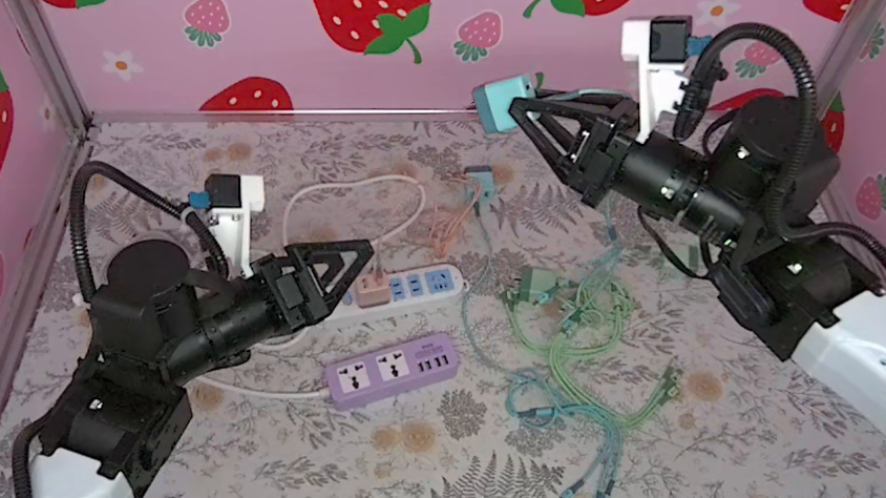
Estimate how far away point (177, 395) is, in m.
0.561
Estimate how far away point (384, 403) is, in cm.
93.1
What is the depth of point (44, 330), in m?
1.002
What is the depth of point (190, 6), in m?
1.122
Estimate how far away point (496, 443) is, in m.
0.903
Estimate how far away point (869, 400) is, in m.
0.494
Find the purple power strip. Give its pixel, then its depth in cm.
(379, 375), 92.6 cm
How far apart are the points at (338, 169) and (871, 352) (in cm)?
80.5
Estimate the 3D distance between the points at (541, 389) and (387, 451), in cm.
20.6
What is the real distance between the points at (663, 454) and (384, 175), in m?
0.542
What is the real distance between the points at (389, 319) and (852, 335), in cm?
60.1
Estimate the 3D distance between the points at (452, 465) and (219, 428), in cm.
28.0
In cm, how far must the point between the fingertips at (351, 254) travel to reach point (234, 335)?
13.6
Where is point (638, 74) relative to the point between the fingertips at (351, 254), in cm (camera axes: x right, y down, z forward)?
22.2, -14.5, -13.5
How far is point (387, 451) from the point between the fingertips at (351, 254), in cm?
31.9
